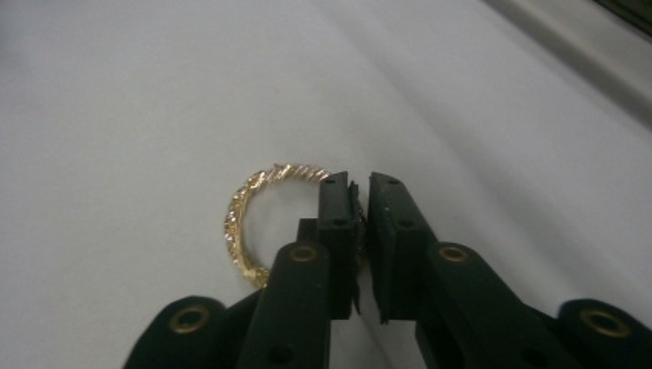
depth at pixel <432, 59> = 15 cm
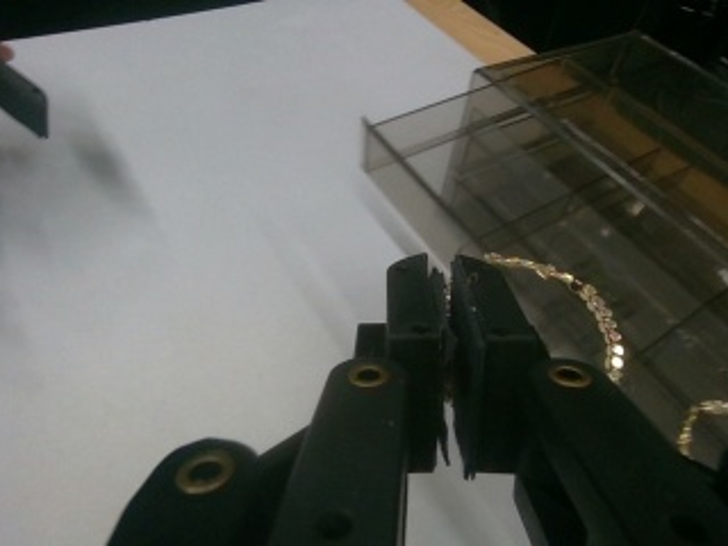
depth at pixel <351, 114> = 40 cm
